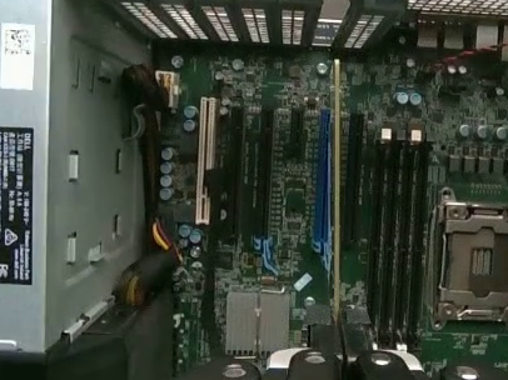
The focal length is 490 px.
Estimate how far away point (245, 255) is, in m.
0.349
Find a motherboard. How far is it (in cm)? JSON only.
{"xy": [433, 174], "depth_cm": 34.9}
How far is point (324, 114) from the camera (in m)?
0.338
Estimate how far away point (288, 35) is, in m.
0.307
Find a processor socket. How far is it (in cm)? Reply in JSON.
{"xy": [481, 243], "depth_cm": 34.9}
